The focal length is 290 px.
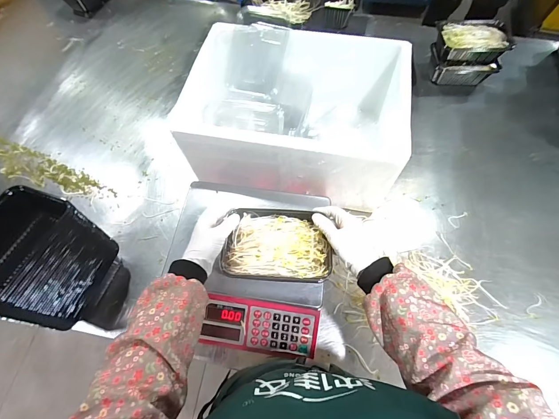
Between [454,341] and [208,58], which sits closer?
[454,341]

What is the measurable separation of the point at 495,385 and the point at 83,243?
625 mm

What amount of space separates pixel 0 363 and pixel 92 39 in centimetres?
144.2

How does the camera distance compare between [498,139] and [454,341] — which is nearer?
[454,341]

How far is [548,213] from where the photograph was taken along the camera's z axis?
0.68 meters

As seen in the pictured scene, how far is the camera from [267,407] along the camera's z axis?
0.30 meters

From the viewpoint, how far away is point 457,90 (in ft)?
2.87

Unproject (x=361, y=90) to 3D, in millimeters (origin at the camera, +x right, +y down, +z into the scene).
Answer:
(198, -288, 706)

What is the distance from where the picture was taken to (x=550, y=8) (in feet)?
5.80

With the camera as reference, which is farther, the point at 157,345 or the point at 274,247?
the point at 274,247

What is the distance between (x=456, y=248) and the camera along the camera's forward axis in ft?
2.17

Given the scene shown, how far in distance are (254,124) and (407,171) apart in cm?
40.0

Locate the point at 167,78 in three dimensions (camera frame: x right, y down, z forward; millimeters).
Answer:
(-348, -407, 909)

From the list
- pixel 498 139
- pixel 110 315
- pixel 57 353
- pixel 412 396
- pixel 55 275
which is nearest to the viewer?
pixel 412 396

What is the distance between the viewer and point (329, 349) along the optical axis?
57.8cm

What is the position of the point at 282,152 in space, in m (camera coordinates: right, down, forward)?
(0.006, -0.108, 0.546)

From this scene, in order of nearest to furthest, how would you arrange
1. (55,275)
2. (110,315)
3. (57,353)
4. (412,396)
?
(412,396)
(55,275)
(110,315)
(57,353)

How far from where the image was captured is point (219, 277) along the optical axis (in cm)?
52.7

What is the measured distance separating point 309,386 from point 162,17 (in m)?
1.19

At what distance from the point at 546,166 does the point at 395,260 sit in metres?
0.48

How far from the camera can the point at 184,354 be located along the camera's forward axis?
38.3cm

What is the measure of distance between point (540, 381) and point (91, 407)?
86.9cm

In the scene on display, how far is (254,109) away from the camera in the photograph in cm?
67.6
